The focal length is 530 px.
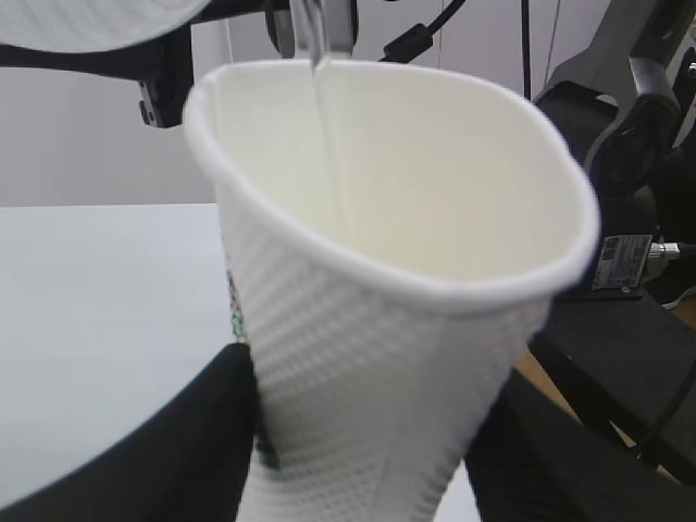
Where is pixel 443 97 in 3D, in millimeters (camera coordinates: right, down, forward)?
(21, -32, 116)

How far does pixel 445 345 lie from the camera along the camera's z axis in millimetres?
71

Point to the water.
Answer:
[327, 131]

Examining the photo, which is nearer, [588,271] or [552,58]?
[588,271]

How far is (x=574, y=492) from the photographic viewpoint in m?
0.066

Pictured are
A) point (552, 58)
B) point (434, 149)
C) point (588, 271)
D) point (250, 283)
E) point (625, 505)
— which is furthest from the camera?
point (552, 58)

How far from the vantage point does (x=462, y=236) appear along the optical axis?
0.123 meters

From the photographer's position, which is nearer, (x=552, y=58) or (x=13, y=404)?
(x=13, y=404)

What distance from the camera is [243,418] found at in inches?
4.13

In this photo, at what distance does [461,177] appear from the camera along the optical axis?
0.119 metres

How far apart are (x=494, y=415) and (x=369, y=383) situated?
3.0 centimetres

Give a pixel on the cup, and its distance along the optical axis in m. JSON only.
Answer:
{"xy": [402, 327], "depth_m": 0.069}

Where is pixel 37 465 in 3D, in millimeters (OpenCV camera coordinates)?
(-201, 144, 349)

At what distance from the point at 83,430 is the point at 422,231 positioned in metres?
0.342

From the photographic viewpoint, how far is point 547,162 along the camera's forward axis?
0.319 ft

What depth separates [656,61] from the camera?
1.190 ft

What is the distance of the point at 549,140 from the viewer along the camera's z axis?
3.83 inches

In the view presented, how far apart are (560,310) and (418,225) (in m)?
0.376
